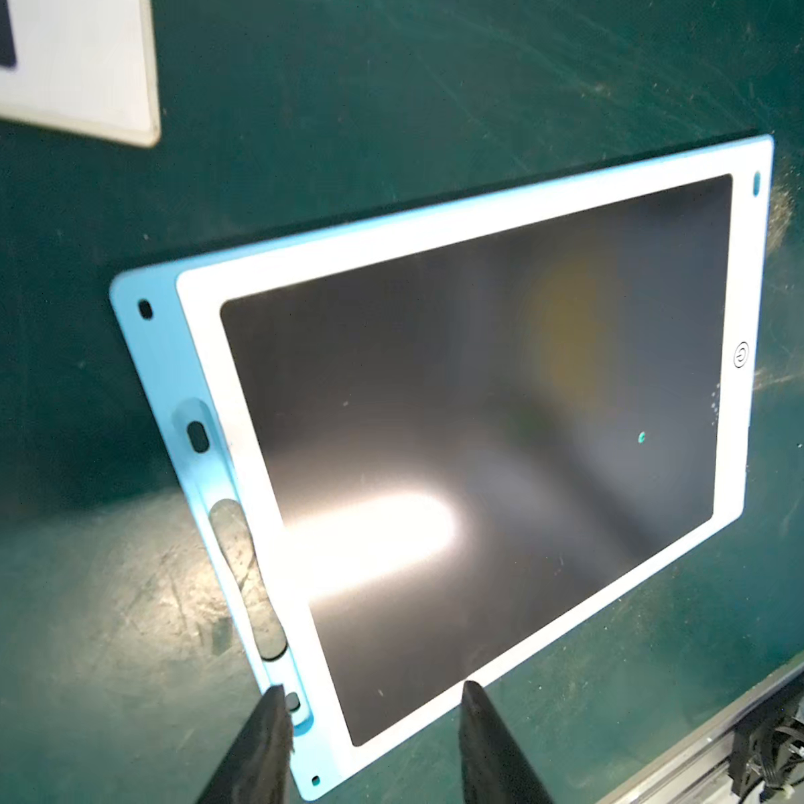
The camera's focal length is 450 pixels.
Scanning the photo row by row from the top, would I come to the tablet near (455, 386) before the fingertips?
Yes.
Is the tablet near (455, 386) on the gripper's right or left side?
I'd say right.
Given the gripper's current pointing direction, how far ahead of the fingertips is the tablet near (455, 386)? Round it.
9cm in the pointing direction.
